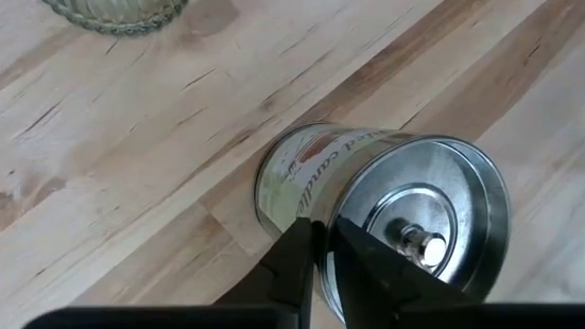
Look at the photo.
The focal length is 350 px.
closest between the spot at [491, 49] and the silvery tin holder seen at [304, 177] = The silvery tin holder seen at [304, 177].
real distance the spot at [303, 149] to the silvery tin holder seen at [304, 177] = 1.8 cm.
viewer distance to the spot at [319, 155] = 12.2 cm.
